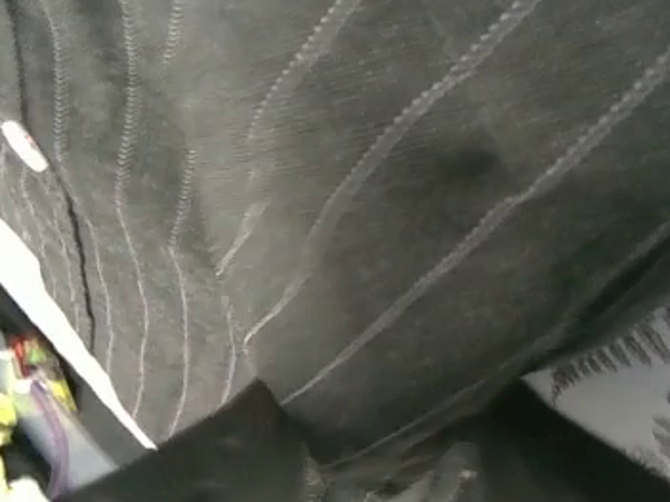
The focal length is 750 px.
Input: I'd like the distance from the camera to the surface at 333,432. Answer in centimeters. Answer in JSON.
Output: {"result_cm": 11.9}
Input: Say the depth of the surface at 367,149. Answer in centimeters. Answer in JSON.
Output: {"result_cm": 9.0}
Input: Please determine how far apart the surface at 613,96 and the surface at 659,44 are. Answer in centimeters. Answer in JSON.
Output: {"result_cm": 0.6}
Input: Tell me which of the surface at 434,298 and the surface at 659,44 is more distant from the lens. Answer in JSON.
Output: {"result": "surface at 434,298"}
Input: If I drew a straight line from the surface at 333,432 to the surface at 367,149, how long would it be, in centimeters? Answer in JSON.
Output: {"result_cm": 5.0}
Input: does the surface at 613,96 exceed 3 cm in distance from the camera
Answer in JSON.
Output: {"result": true}
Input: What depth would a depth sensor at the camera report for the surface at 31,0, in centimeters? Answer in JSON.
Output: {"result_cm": 14.7}
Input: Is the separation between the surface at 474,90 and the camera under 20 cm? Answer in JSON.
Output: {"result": true}
